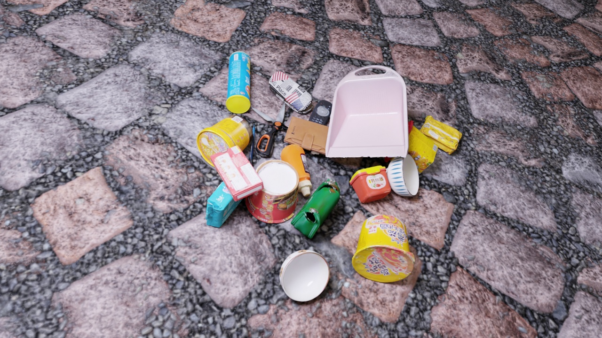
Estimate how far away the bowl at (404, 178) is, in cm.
118.2
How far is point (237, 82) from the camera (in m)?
1.284
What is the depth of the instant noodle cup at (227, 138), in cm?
114.6
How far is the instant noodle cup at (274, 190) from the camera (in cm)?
107.3
